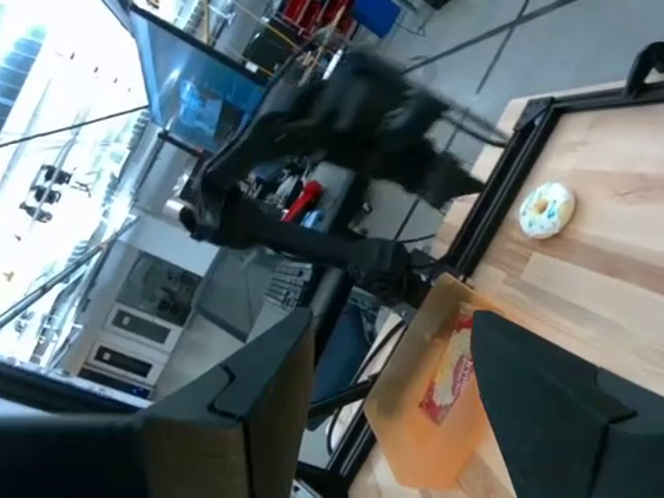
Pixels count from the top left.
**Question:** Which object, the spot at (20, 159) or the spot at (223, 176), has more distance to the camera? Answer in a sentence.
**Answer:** Seen from the camera, of the spot at (20, 159) and the spot at (223, 176) the further one is the spot at (20, 159).

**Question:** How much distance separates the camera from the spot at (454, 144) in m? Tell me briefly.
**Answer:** The spot at (454, 144) is at a depth of 3.00 m.

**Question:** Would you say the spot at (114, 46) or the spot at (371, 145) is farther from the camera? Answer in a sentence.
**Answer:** Seen from the camera, of the spot at (114, 46) and the spot at (371, 145) the further one is the spot at (114, 46).

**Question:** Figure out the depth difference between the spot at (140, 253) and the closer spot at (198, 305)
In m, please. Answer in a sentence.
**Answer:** The spot at (140, 253) sits deeper in the scene than the spot at (198, 305), by 2.58 m.

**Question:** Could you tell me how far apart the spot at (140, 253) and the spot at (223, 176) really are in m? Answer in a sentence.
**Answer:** The spot at (140, 253) and the spot at (223, 176) sit about 4.40 m from each other.

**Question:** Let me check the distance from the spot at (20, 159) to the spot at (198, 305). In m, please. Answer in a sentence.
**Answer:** The distance of the spot at (20, 159) from the spot at (198, 305) is about 2.75 m.

